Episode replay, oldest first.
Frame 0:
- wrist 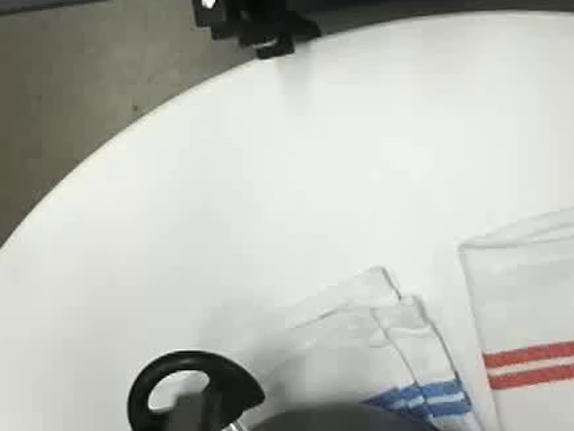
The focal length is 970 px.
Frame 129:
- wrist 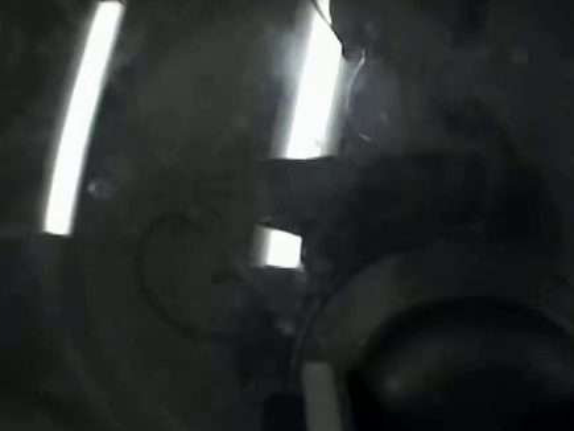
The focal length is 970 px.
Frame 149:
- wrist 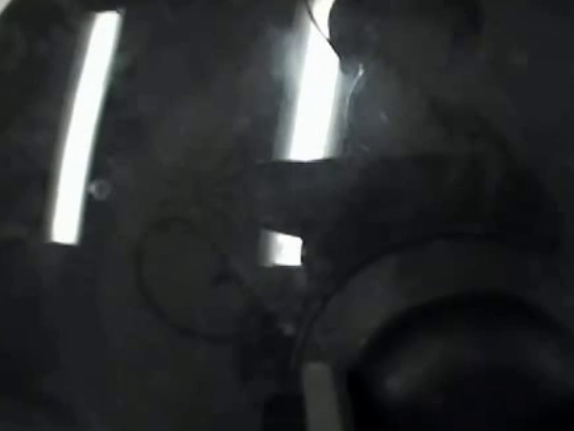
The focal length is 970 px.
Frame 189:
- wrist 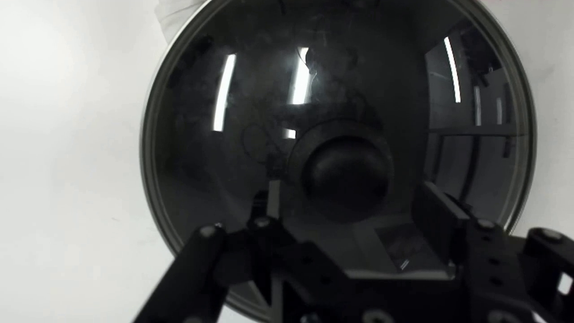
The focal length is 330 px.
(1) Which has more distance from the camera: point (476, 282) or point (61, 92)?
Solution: point (61, 92)
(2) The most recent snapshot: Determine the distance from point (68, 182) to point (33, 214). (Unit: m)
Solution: approx. 0.053m
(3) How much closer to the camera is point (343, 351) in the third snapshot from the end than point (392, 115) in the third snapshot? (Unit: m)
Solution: 0.045m
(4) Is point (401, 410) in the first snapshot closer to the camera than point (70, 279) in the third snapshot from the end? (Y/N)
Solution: N
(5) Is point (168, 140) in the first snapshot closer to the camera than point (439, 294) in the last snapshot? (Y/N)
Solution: N
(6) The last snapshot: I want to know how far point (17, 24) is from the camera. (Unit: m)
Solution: approx. 0.300m
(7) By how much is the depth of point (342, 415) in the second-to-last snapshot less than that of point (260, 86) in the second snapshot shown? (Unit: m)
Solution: 0.068m
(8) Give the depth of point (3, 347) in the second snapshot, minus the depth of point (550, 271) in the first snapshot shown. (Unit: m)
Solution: -0.388m
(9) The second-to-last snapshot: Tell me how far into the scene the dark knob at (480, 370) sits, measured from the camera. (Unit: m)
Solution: approx. 0.159m
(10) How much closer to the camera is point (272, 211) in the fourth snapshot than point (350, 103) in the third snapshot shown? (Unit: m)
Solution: 0.081m
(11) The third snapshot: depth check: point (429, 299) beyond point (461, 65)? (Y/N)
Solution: N
